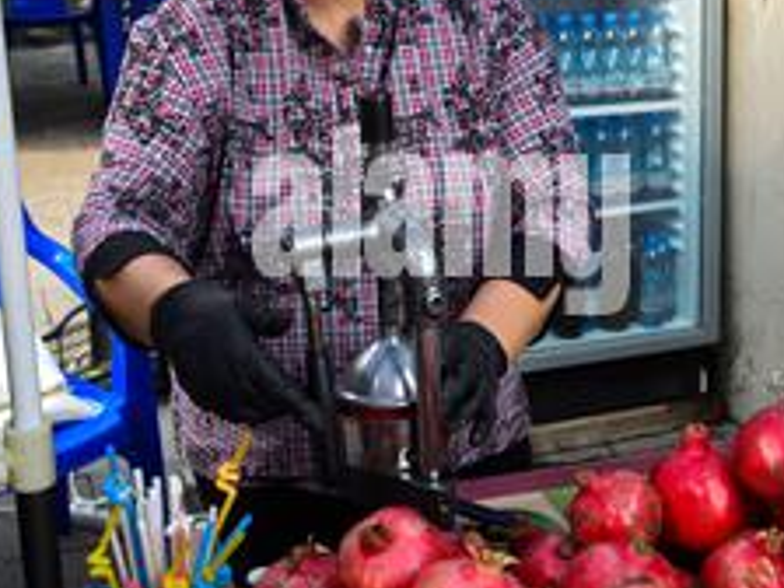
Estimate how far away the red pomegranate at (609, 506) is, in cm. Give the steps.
Opposite edges: (568, 507), (661, 507)
Physical size ≈ 8.6 cm
Size in the image = 661 − 568 = 93 px
Focal length ≈ 1340 px
Distance from the camera = focal length × physical size / size in the image = 1340 × 8.6 / 93 = 123.9 cm
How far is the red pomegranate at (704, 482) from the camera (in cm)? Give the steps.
Opposite edges: (682, 432), (726, 541)
Physical size ≈ 11.0 cm
Size in the image = √((726 − 682)² + (541 − 432)²) = 118 px
Distance from the camera = focal length × physical size / size in the image = 1340 × 11.0 / 118 = 124.9 cm
